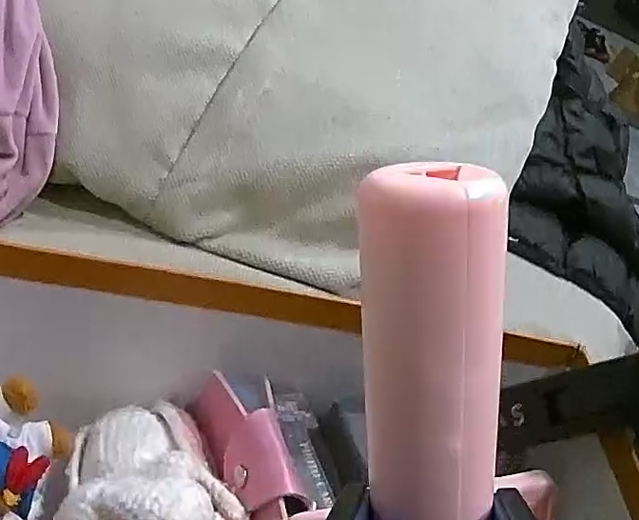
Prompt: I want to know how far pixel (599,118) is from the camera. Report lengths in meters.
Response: About 0.691 m.

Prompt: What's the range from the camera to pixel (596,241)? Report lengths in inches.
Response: Estimated at 25.5 in.

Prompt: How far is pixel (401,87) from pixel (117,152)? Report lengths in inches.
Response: That's roughly 7.9 in.

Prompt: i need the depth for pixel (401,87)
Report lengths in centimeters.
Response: Pixel (401,87) sits about 49.6 cm away.

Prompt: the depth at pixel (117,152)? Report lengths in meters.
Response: 0.444 m, roughly.

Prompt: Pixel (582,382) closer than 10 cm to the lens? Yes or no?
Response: no

